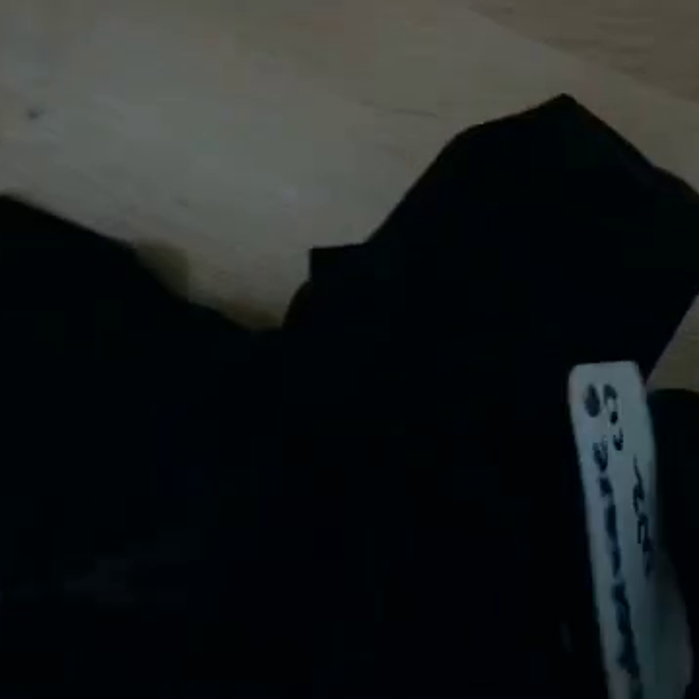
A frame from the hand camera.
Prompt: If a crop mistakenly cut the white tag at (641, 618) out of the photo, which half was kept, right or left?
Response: left

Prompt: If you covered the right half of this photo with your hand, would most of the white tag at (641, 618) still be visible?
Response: no

